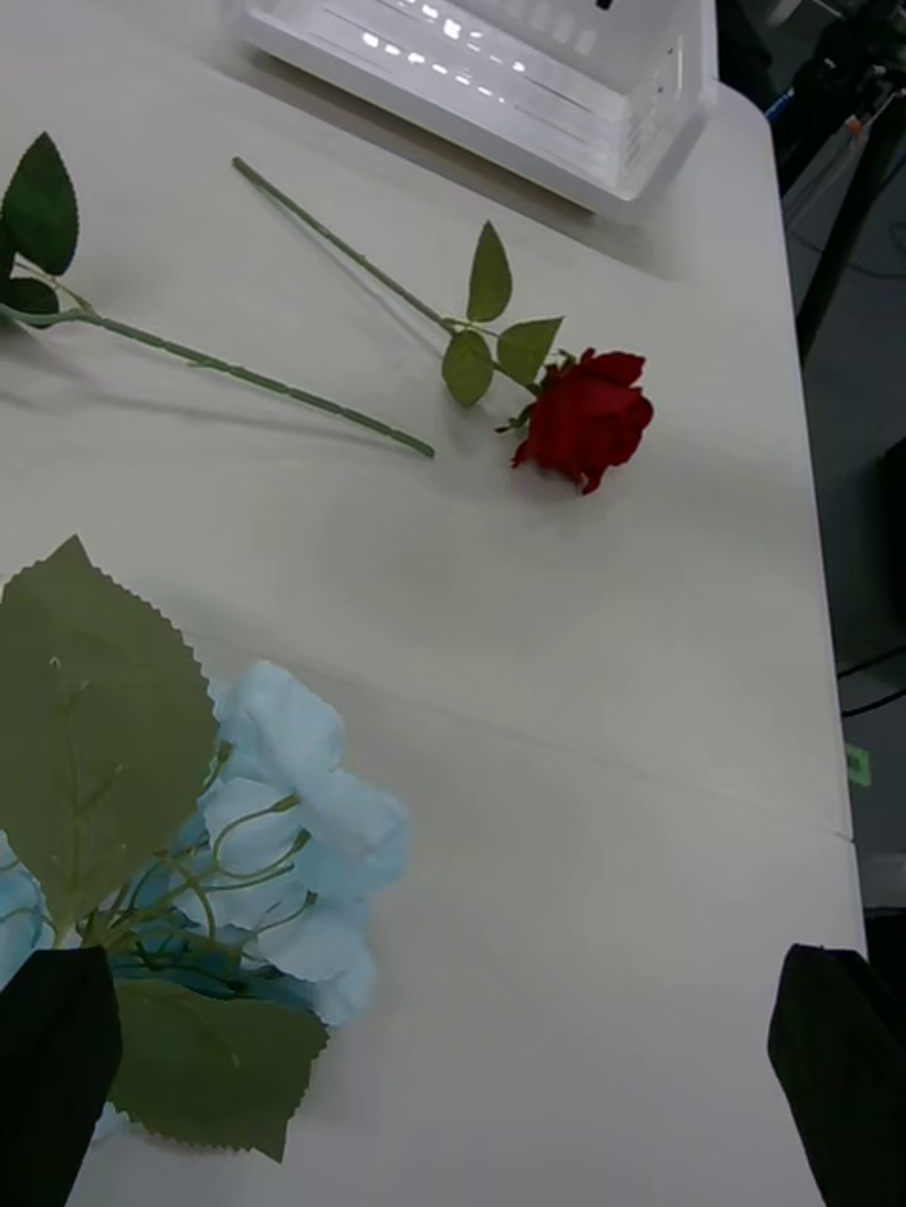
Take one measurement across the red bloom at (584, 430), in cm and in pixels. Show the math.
Actual size ≈ 7.8 cm
Edge pixels: (567, 476), (614, 353)
Size in the image = √((614 − 567)² + (476 − 353)²) = 132 px
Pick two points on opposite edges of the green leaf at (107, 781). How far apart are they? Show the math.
Actual size ≈ 10.0 cm
Edge pixels: (107, 578), (107, 894)
Size in the image = 894 − 578 = 316 px
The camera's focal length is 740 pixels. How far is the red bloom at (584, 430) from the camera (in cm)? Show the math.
Distance = focal length × actual size ÷ size in the image = 740 × 7.8 ÷ 132 = 43.7 cm
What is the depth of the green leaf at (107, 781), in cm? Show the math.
Distance = focal length × actual size ÷ size in the image = 740 × 10.0 ÷ 316 = 23.4 cm
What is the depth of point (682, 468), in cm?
52.9
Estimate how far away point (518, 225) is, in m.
0.594
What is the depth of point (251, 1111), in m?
0.269
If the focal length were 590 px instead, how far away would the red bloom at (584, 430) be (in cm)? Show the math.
Distance = focal length × actual size ÷ size in the image = 590 × 7.8 ÷ 132 = 34.9 cm
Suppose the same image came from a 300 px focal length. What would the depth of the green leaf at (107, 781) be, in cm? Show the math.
Distance = focal length × actual size ÷ size in the image = 300 × 10.0 ÷ 316 = 9.5 cm
